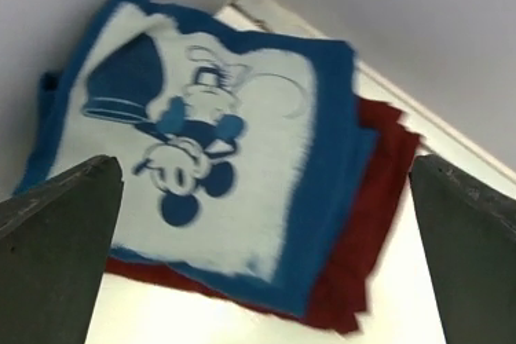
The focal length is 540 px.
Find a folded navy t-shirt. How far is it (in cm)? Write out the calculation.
Pixel: (213, 135)
Endpoints: (43, 84), (353, 193)
Size in the image = sqrt((353 - 43)^2 + (193 - 84)^2) = 329 px
Actual size ≈ 23.7 cm
Depth = focal length * actual size / size in the image = 540 * 23.7 / 329 = 38.9 cm
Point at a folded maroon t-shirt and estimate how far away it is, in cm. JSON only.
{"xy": [376, 204], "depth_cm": 41.4}
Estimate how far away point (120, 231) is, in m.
0.371
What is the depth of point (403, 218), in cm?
44.7
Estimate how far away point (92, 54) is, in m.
0.375
